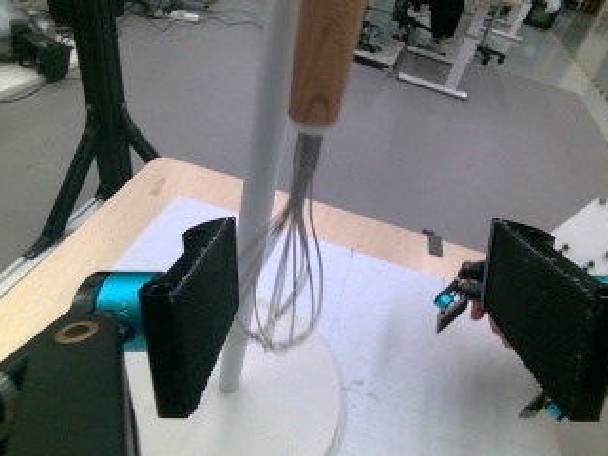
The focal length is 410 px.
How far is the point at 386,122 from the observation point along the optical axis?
2.38m

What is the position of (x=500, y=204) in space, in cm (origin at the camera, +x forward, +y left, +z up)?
(191.8, -93.9, 11.4)

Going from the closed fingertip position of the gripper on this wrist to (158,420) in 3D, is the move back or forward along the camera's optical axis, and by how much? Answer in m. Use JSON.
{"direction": "forward", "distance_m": 0.234}

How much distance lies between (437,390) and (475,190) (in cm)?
173.8

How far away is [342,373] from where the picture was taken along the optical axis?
1.377 ft

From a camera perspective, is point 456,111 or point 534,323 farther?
point 456,111

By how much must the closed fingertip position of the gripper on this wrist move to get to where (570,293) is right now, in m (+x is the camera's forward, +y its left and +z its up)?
(-0.041, -0.032, -0.005)

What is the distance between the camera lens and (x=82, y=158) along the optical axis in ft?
3.99

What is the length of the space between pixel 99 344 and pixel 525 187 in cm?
236.8

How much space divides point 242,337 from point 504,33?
4717 mm

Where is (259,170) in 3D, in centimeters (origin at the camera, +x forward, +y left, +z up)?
(22.0, 2.3, 3.1)

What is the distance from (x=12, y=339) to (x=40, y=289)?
0.198 ft

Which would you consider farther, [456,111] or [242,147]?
[456,111]

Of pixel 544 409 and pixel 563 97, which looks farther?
pixel 563 97

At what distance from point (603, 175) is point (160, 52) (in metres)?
2.79

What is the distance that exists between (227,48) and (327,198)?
1662mm

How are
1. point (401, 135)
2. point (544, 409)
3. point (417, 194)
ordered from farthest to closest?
point (401, 135) → point (417, 194) → point (544, 409)

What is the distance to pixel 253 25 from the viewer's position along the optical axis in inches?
129.52

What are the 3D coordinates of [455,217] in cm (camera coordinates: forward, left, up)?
(176.3, -65.9, 4.6)

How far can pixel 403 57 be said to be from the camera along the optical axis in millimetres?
3353

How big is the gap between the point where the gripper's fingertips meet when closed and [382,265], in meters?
0.45

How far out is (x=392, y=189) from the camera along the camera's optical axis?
184.5cm

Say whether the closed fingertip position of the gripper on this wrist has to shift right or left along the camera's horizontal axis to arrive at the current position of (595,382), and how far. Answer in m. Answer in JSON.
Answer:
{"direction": "right", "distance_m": 0.036}

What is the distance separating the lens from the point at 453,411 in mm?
410

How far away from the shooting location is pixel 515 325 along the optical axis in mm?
91

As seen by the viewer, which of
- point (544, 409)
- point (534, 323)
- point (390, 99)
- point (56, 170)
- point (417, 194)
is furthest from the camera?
point (390, 99)

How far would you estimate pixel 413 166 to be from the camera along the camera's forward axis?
203.2 cm
